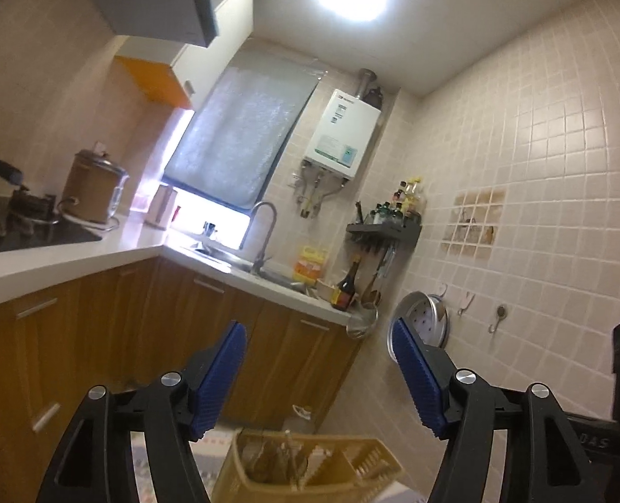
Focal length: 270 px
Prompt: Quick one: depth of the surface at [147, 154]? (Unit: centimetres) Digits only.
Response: 130.6

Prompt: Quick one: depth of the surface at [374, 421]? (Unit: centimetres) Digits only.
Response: 90.3

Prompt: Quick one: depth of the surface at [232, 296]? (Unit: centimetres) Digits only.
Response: 114.6

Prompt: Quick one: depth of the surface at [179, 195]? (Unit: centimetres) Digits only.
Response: 161.1

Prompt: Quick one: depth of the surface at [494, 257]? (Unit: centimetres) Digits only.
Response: 68.7

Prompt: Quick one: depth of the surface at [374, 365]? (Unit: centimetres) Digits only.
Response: 108.7

